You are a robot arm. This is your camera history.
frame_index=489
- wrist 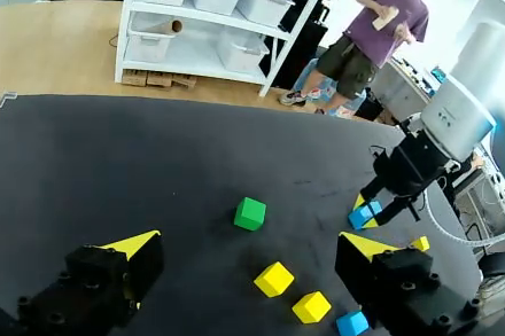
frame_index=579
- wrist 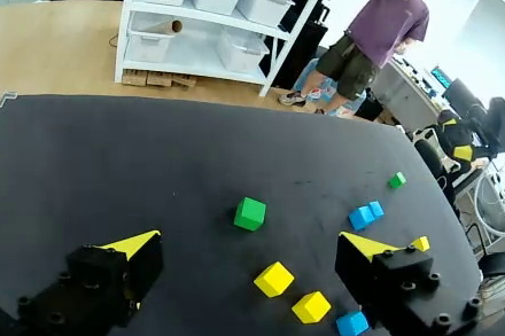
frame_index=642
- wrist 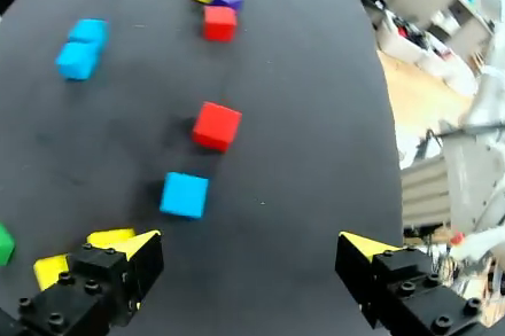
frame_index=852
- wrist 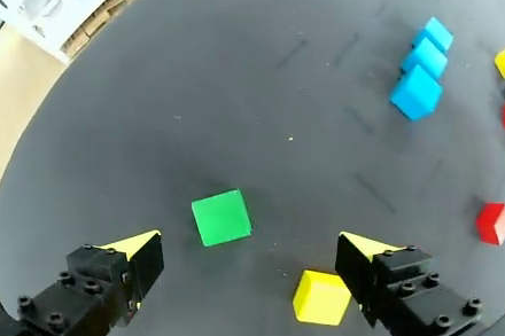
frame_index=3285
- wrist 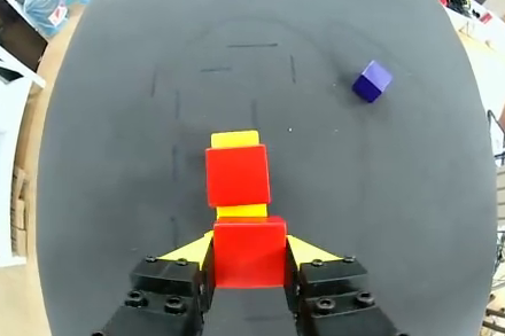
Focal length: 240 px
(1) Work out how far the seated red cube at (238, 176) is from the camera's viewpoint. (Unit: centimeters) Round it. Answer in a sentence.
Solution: The camera is separated from the seated red cube at (238, 176) by 12 cm.
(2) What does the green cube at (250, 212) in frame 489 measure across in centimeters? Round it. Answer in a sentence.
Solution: The real-world width of the green cube at (250, 212) in frame 489 is close to 4 cm.
